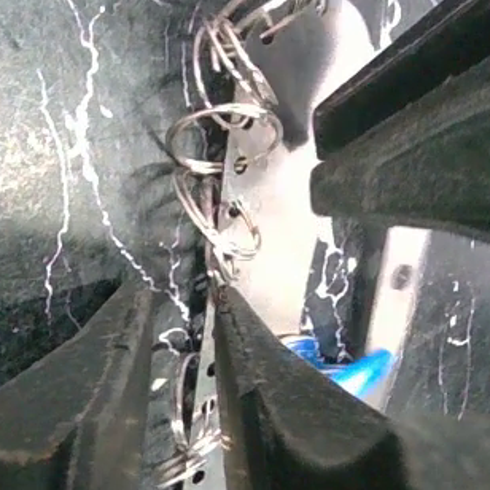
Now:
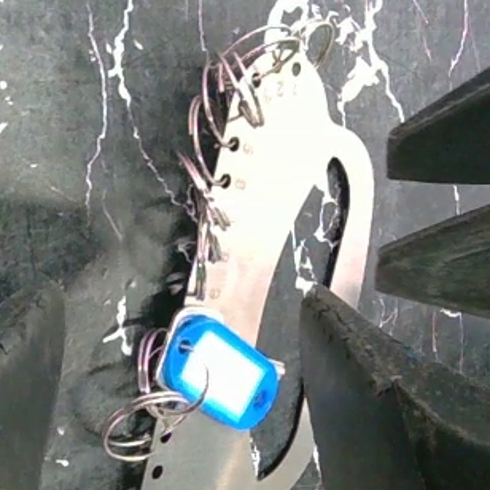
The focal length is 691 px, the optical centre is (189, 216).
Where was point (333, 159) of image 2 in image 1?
hidden
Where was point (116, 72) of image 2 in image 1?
[79, 150]
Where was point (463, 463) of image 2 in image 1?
on the gripper
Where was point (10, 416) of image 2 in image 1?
on the gripper
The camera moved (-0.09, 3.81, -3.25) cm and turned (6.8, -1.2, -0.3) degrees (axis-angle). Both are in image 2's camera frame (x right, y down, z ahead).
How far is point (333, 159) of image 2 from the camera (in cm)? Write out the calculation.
Match in image 1: hidden, so can't triangulate
Depth ≈ 22.1 cm
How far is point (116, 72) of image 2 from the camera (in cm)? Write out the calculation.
Match in image 1: (79, 150)
Lens distortion: small
With the camera's turn undone = (79, 150) rotated by (-6.8, 1.2, 0.3) degrees = (94, 232)
Shift in y = 232 - 72 = 160 px
Pixels from centre = 232 - 216 = 16 px
Depth = (focal length · move down - pixels from centre · move ahead) / shift = (691 · 3.81 - 16 · (-3.25)) / 160 = (2632.71 - (-52)) / 160 = 2684.71 / 160 = 16.8 cm
